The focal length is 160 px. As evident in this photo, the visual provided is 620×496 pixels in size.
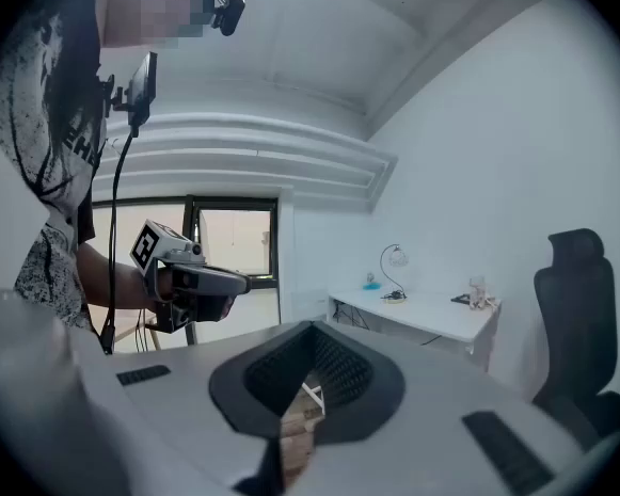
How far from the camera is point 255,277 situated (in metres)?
1.42

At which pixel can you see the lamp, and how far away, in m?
(397, 258), 0.973 m

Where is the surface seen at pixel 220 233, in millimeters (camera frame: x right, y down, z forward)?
(-874, -143, 1449)

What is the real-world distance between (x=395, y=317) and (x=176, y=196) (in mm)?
2072

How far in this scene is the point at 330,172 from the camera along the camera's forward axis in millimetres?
1548

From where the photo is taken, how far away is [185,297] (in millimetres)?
202

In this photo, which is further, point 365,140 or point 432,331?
point 365,140

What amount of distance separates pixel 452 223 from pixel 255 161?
1638 mm

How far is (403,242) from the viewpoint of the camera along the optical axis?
1313 mm

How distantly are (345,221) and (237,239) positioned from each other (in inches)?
43.20

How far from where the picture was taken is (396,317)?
0.76 metres

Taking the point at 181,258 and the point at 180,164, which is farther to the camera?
the point at 180,164

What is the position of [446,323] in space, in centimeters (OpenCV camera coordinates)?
(61.5, 34.6, 56.0)

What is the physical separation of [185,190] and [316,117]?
1.56 meters

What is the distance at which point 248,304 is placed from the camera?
137.9 centimetres

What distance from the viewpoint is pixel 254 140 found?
3.475ft

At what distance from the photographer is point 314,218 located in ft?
4.97

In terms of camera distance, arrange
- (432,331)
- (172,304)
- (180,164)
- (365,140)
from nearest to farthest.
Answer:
1. (172,304)
2. (432,331)
3. (180,164)
4. (365,140)
